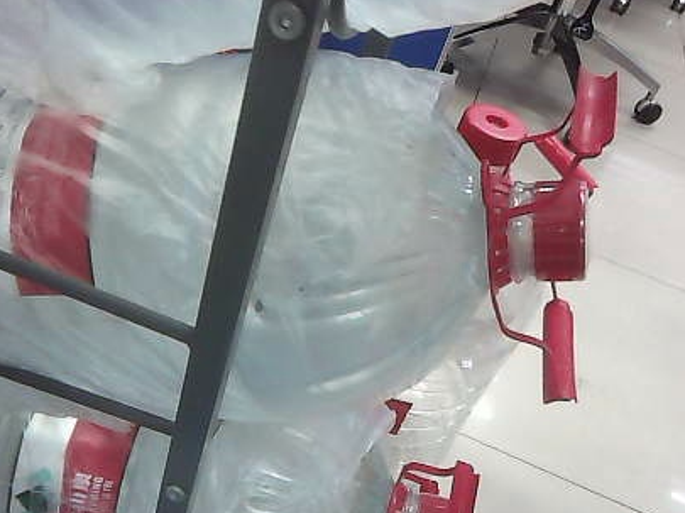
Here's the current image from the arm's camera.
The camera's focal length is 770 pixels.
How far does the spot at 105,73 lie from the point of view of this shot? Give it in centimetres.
roughly 36.3 centimetres
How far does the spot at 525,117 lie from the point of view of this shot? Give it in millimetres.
roughly 1591 millimetres
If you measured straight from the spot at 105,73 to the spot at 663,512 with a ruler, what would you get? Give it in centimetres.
roughly 89.7 centimetres
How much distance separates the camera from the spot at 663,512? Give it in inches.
roughly 38.4 inches
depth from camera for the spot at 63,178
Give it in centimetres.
roughly 41.4 centimetres
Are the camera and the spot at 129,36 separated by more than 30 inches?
no
